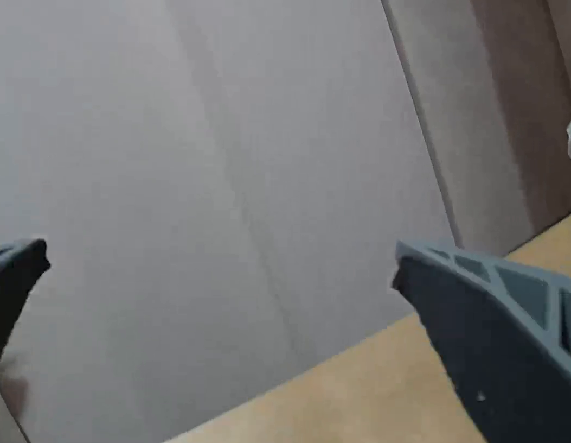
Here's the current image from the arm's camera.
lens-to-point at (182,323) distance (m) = 1.51
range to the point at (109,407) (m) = 1.49
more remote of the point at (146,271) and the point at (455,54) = point at (455,54)
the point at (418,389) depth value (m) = 0.44
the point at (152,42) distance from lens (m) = 1.29
